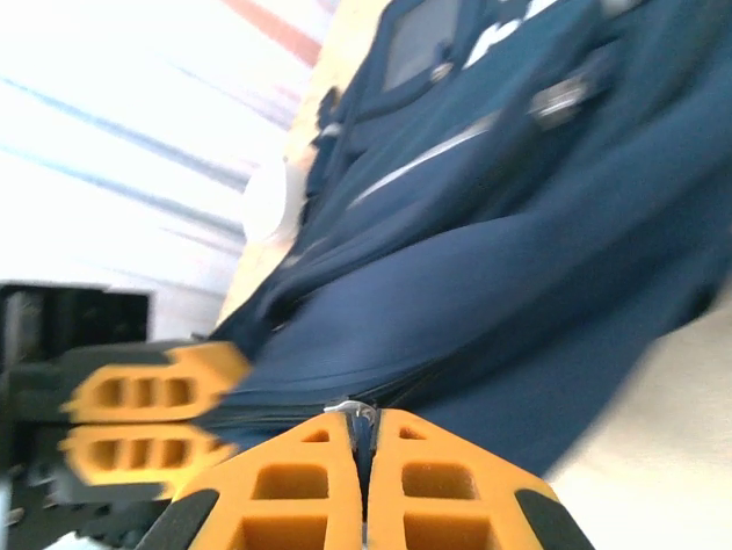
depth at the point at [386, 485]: 65 millimetres
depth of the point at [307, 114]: 616 millimetres
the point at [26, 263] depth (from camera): 583 millimetres
